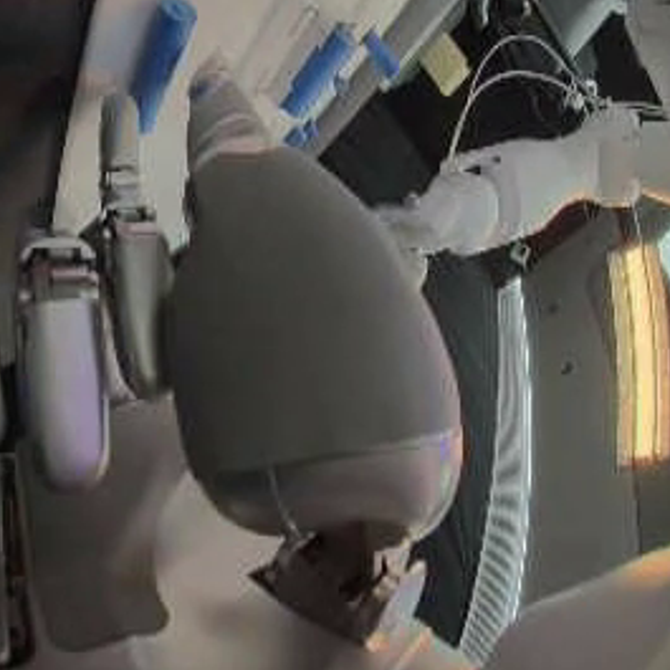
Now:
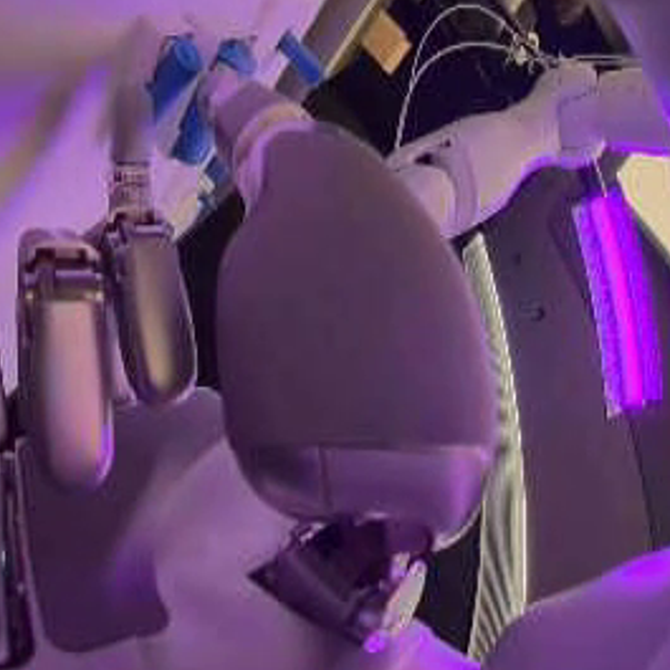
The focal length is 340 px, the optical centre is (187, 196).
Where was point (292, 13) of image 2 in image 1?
[378, 12]
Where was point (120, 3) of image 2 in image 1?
out of view
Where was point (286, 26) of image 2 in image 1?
[373, 22]
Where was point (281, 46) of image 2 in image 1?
[366, 40]
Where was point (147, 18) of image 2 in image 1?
out of view
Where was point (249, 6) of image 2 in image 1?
out of view
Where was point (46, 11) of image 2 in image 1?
out of view
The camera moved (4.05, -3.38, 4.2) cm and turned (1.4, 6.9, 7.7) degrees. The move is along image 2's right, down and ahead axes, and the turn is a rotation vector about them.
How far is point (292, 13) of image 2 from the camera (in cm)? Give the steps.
Same point in image 1: (378, 12)
Lens distortion: too large to triangulate
Depth by eye ≈ 25.7 cm
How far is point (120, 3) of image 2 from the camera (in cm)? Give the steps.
Same point in image 1: out of view, so can't triangulate
Depth by eye ≈ 11.2 cm
